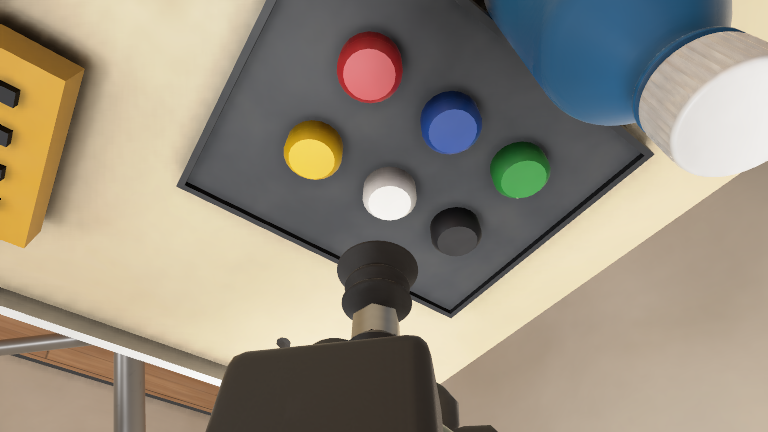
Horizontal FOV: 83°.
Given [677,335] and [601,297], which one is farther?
[601,297]

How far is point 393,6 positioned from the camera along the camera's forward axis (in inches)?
8.48

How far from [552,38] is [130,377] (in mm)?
930

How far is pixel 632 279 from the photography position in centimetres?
107.0

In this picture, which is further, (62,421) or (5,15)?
(62,421)

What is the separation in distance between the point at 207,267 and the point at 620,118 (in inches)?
12.06

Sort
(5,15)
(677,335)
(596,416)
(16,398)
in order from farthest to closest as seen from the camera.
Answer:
(16,398)
(596,416)
(677,335)
(5,15)

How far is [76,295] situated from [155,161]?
0.169 metres

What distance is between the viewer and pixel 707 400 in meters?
0.822

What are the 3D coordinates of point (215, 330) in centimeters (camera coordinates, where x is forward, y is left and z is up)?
(39.2, 15.1, -10.3)

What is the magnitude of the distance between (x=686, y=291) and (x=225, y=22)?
106.4 centimetres

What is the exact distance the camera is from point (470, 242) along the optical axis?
290mm

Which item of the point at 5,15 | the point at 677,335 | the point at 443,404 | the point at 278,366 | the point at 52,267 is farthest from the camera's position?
the point at 677,335

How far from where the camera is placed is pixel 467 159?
26.9 cm

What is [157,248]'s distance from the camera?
1.083ft

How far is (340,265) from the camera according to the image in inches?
5.17

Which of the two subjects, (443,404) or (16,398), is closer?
(443,404)

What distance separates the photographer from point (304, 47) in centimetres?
22.8

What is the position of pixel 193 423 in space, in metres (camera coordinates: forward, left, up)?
(2.058, 0.897, -0.977)

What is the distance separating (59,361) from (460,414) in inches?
66.28

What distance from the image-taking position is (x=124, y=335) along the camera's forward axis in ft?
1.277

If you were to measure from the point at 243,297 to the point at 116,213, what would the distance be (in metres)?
0.114

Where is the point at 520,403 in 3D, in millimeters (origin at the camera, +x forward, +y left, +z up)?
(1180, -369, -507)
